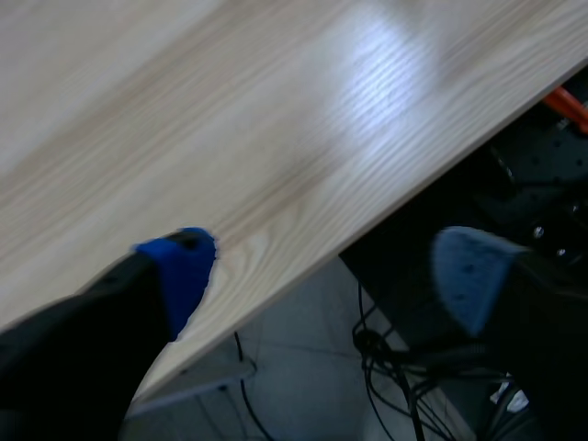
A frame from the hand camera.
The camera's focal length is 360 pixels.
Can you measure the surface at [449, 212] to the surface at [84, 150] (inches)?
approximately 14.3 in
What is the depth value of the table at [229, 118] (inches)? It may not be in the frame, in which case answer "None".
approximately 9.5 in
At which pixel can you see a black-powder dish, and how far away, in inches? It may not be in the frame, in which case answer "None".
None
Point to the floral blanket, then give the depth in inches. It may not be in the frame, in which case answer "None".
None
Give me the depth of the surface at [119, 64]. [inches]
approximately 11.0 in
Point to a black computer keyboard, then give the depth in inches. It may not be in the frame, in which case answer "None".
None
